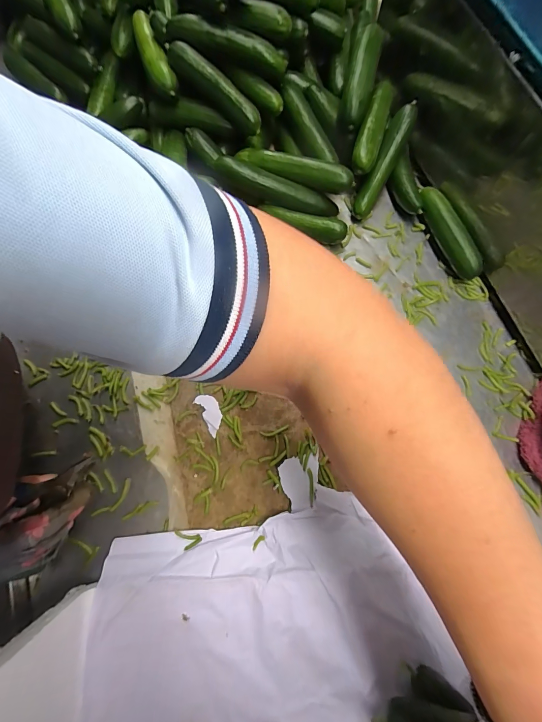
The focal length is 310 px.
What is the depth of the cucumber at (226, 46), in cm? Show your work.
Opposite edges: (166, 23), (287, 66)
Physical size: about 14.7 cm
Size in the image = sqrt((287 - 166)^2 + (66 - 23)^2) = 128 px
Distance = focal length * physical size / size in the image = 310 * 14.7 / 128 = 35.6 cm
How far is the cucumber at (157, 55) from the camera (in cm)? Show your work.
Opposite edges: (133, 14), (172, 98)
Physical size: about 11.2 cm
Size in the image = sqrt((172 - 133)^2 + (98 - 14)^2) = 93 px
Distance = focal length * physical size / size in the image = 310 * 11.2 / 93 = 37.3 cm
